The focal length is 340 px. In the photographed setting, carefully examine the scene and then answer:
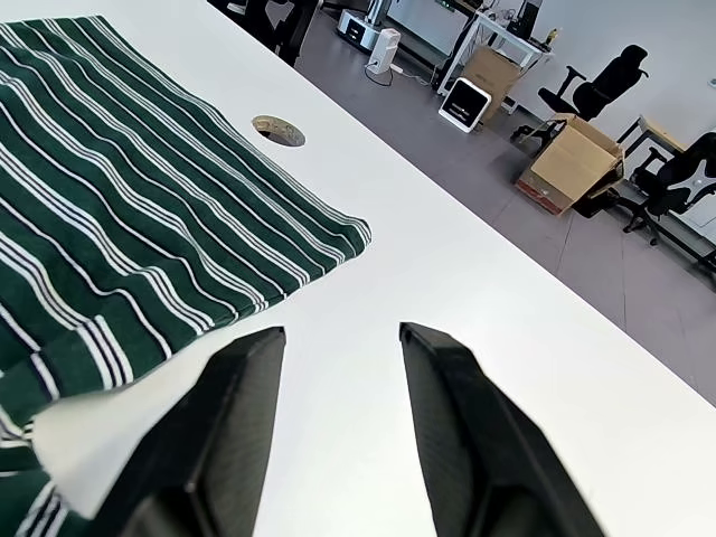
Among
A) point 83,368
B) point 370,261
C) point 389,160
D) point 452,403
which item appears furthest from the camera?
point 389,160

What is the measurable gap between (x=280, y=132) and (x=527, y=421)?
1.111 feet

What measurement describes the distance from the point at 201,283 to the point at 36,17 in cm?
33.8

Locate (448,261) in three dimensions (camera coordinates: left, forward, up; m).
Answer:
(-0.083, 0.302, 0.028)

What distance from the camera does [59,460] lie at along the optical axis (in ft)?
0.41

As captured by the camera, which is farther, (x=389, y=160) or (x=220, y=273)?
(x=389, y=160)

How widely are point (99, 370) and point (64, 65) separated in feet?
0.92

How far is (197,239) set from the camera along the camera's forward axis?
21.2cm

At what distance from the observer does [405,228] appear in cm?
31.0

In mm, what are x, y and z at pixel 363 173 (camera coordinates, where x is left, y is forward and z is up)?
(-8, 339, 118)

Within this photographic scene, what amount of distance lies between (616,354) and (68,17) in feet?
1.98

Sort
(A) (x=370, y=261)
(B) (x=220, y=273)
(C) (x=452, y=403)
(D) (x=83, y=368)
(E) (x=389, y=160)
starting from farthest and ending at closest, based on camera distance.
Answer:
(E) (x=389, y=160), (A) (x=370, y=261), (B) (x=220, y=273), (D) (x=83, y=368), (C) (x=452, y=403)

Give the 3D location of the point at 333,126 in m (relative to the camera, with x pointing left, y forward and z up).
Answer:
(0.024, 0.376, 0.183)

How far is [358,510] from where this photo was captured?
0.508ft

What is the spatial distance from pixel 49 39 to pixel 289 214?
26.4 cm

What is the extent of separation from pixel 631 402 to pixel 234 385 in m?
0.34

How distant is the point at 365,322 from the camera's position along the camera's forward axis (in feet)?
0.74

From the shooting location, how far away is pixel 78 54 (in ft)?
0.95

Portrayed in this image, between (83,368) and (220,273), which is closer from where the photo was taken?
(83,368)

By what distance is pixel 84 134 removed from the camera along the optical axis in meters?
0.23

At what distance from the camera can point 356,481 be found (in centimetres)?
16.1

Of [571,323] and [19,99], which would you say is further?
[571,323]

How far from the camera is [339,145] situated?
0.35 m
